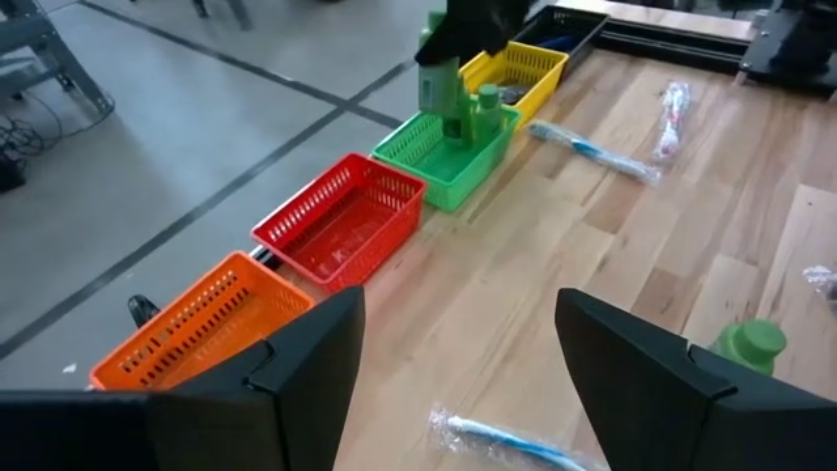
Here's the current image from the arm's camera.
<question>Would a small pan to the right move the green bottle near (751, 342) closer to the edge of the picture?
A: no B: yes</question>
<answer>A</answer>
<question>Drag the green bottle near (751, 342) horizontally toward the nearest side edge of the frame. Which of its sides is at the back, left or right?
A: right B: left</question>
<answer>B</answer>
